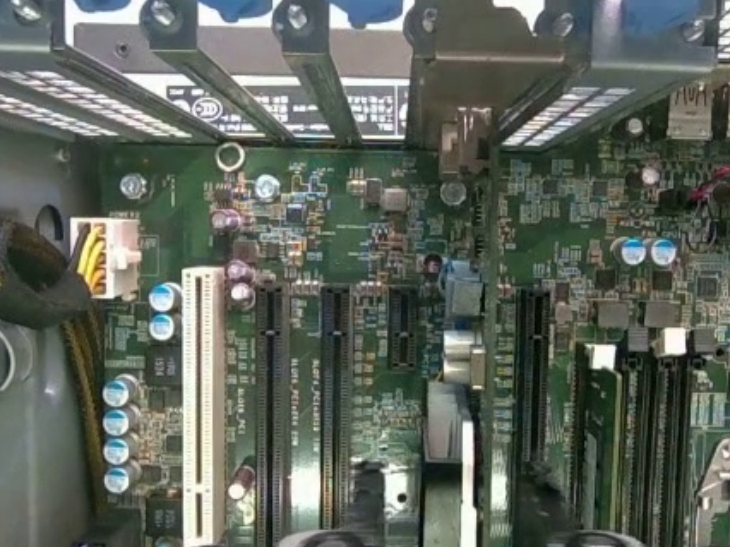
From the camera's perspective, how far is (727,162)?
20.6cm

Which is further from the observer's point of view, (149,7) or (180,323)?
(180,323)

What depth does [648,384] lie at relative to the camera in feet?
0.690

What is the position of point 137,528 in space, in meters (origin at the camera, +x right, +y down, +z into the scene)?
(-0.071, 0.080, 0.216)

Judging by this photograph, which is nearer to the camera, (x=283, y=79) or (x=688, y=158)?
(x=283, y=79)

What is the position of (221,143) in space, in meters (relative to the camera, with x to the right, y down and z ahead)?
(-0.044, -0.040, 0.214)

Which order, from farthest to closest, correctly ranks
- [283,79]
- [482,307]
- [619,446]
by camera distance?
[619,446], [482,307], [283,79]

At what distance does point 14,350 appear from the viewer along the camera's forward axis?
0.178 m

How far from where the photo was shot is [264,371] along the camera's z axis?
0.217m

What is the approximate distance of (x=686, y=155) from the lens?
0.678ft

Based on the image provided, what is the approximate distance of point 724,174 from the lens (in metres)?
0.194

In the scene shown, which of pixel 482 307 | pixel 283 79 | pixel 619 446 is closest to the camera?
pixel 283 79

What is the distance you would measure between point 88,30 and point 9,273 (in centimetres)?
7.2

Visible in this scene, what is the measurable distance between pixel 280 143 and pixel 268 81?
0.080 metres

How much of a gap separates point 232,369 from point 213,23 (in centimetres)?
13.4

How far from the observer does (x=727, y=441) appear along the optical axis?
0.211 meters

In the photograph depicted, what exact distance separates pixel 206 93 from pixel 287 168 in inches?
2.64

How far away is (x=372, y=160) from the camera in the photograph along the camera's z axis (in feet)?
0.698

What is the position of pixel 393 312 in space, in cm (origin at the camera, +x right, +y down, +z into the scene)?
(0.9, 1.2, 21.3)

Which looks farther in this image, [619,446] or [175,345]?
[175,345]

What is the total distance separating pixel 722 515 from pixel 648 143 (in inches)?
4.88

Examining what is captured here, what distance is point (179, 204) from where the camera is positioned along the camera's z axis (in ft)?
0.708

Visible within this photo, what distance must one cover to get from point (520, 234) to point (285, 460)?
0.104 meters
